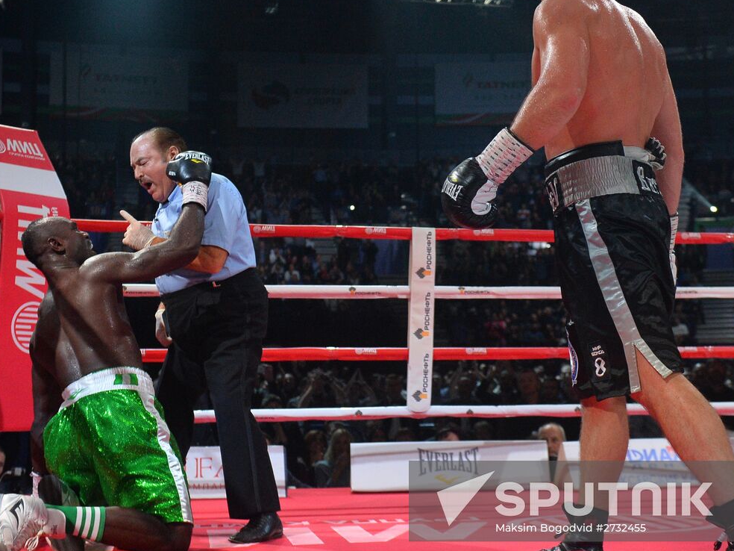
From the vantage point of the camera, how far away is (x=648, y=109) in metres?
1.85

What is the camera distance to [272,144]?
50.6ft

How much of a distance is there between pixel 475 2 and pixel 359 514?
37.0ft

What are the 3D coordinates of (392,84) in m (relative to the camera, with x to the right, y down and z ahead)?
(0.48, -3.54, 15.44)

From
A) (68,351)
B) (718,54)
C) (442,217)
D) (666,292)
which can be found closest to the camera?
(666,292)

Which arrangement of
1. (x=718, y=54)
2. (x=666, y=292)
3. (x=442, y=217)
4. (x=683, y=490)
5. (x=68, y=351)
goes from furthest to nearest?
(x=718, y=54)
(x=442, y=217)
(x=683, y=490)
(x=68, y=351)
(x=666, y=292)

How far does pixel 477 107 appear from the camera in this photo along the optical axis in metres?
15.1

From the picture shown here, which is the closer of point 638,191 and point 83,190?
point 638,191

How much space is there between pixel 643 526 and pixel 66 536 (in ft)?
5.02

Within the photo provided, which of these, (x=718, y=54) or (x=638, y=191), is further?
(x=718, y=54)

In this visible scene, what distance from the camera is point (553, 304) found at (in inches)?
417

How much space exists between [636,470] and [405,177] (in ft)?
36.9

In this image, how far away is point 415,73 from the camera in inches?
621

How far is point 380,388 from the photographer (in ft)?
23.7

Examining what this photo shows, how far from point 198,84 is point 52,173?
12.3 metres

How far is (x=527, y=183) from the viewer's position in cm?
1420

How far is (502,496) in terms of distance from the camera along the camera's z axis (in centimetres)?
308

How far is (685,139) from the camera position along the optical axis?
591 inches

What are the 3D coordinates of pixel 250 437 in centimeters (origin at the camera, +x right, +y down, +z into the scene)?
(-32, 44, 230)

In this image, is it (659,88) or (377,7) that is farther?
(377,7)

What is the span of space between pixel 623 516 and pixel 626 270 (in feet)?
3.86

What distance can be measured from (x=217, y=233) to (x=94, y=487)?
2.44 ft

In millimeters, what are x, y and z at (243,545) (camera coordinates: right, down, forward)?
(-316, 691, 2166)
